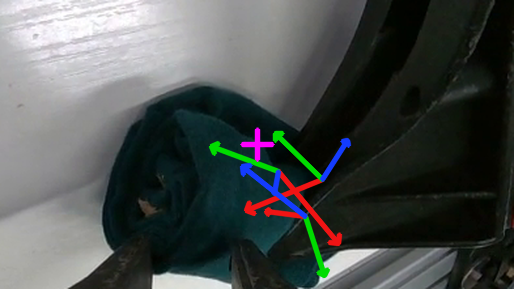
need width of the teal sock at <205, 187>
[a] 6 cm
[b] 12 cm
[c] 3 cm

[a] 6 cm

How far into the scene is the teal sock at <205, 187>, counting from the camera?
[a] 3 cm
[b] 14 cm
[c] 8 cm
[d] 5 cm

[b] 14 cm

